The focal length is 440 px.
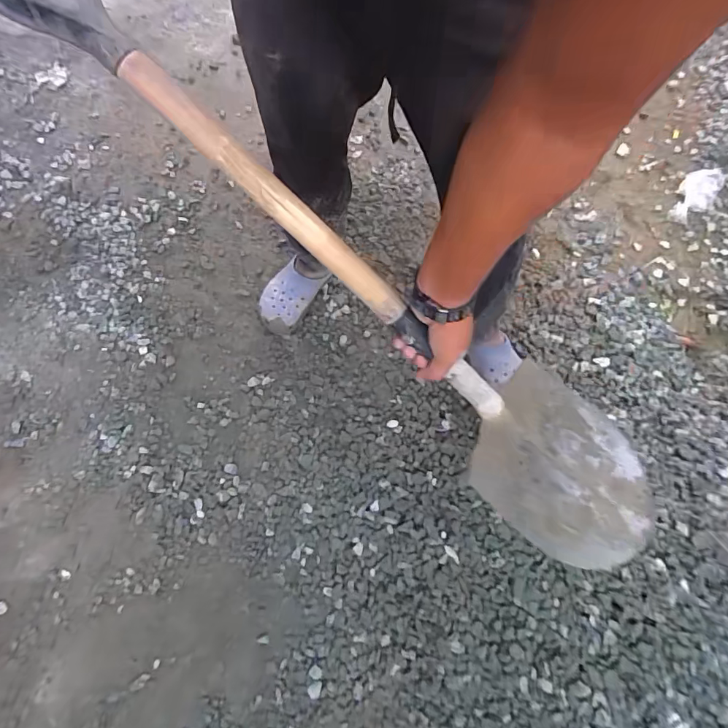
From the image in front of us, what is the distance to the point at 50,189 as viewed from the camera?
103.6 cm

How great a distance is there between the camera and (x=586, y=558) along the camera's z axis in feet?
2.207

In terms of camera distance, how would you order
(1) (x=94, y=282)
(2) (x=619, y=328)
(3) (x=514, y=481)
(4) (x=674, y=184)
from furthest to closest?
(4) (x=674, y=184), (2) (x=619, y=328), (1) (x=94, y=282), (3) (x=514, y=481)

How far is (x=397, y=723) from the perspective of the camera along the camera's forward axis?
930 mm

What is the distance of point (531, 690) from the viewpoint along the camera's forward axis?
88.5 cm

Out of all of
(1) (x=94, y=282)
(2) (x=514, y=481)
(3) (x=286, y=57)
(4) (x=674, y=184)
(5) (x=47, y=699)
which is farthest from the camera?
(4) (x=674, y=184)

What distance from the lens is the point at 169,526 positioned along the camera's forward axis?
0.929 meters

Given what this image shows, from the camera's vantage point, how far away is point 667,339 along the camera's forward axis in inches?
44.72

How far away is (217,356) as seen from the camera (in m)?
1.023

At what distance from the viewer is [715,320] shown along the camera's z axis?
1.173 m

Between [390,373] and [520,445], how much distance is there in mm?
446

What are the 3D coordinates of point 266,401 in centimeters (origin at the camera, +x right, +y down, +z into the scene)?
(-23.2, 8.1, 101.3)

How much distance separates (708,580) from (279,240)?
1102 mm

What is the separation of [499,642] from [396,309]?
708 millimetres

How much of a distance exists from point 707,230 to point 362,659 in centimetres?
131.0

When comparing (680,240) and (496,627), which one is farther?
(680,240)

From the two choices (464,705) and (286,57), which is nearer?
(286,57)

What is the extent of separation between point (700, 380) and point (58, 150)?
171.0 centimetres

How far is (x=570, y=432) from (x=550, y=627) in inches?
16.20

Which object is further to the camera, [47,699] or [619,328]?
[619,328]

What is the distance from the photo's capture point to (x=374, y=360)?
1.083 meters

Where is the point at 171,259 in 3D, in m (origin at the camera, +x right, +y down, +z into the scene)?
(-0.493, -0.270, 1.046)

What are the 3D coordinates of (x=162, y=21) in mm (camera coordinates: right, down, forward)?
(-598, -1017, 1138)
